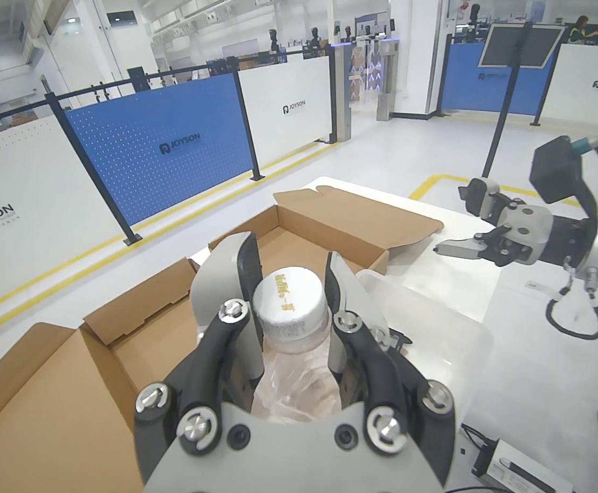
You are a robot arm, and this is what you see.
1. Between point column 152, row 180 and point column 479, row 307, what's closest to the camera? Reply in plain English.
The closer one is point column 479, row 307.
2. Point column 317, row 114 vs point column 242, row 425: how much deeper into the scene is the first? Measure in metres. Reply in plain English.
Just about 3.30 m.
3. Taking point column 86, row 136 as the closer one, how much farther is point column 328, row 161? Measure in metres. Reply in plain English.
Point column 328, row 161 is farther by 1.33 m.
4. Find the distance between point column 535, row 135 and the camera. Measure in metres. Reply in plain English.
Its depth is about 3.04 m.
